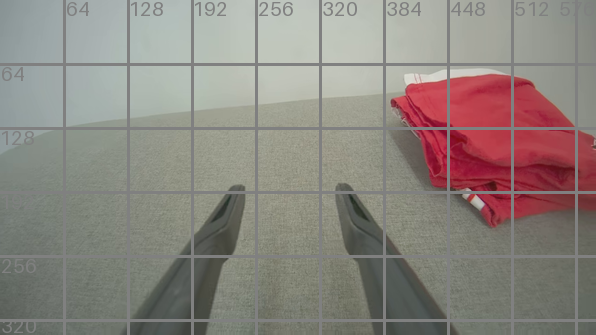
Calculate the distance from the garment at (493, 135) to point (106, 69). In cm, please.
84.7 cm.

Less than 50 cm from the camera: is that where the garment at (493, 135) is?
Yes.

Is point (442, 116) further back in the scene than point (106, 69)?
No.

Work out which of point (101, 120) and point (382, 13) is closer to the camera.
Point (382, 13).

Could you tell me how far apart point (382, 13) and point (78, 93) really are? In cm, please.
85.2 cm.

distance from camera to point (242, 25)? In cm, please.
52.8 cm.

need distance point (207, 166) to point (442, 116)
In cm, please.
25.8 cm.

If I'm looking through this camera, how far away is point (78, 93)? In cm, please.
63.2 cm.

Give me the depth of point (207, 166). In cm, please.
27.4 cm.

